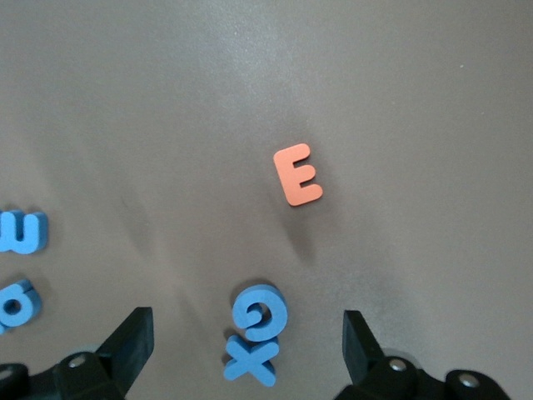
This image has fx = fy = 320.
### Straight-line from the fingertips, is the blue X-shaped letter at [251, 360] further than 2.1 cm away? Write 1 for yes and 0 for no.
1

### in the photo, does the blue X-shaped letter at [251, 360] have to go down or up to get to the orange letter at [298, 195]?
up

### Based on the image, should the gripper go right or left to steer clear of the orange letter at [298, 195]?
left

